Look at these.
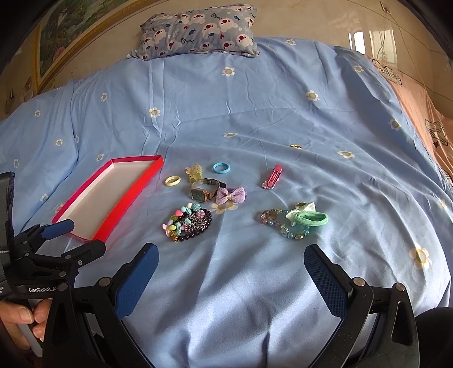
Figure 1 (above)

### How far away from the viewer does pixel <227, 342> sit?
about 11.5 centimeters

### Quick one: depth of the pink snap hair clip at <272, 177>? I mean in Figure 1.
about 30.9 centimeters

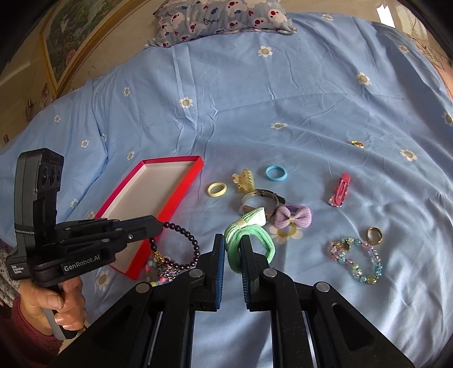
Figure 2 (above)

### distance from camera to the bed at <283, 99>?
about 44.5 centimeters

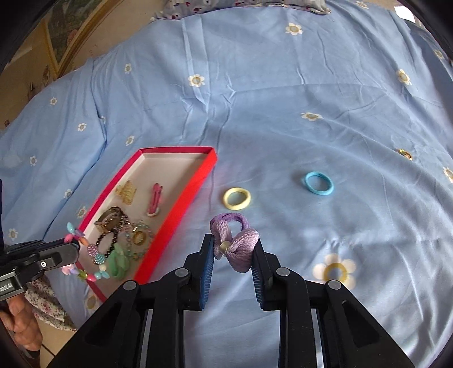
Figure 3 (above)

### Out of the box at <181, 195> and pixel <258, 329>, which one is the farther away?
the box at <181, 195>

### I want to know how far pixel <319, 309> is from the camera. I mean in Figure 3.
about 6.1 centimeters

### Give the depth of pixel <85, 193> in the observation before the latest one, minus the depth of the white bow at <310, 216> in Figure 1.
39.1 centimeters

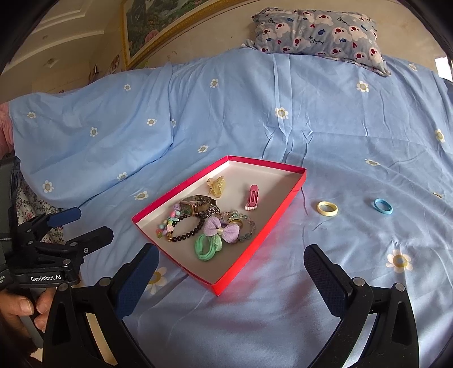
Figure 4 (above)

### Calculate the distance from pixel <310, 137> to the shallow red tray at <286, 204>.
about 33.4 centimeters

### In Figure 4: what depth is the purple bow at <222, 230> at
about 22.6 centimeters

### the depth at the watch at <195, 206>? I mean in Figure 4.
about 28.6 centimeters

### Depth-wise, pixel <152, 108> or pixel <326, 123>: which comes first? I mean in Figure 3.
pixel <326, 123>

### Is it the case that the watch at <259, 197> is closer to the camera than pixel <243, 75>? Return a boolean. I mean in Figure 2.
true

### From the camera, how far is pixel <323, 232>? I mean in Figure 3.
about 16.3 centimeters

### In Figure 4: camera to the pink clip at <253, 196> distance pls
about 30.8 centimeters

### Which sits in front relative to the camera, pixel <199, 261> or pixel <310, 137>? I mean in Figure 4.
pixel <199, 261>

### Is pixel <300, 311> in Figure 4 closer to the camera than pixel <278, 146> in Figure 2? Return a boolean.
true

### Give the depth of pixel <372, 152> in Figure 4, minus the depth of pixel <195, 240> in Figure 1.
14.1 centimeters

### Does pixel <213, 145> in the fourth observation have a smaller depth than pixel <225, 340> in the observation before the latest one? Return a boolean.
false

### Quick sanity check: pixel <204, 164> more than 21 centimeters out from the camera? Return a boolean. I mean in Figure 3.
true

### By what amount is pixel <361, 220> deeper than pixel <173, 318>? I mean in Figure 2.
about 12.9 centimeters

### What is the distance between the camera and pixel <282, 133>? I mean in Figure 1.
about 47.5 centimeters

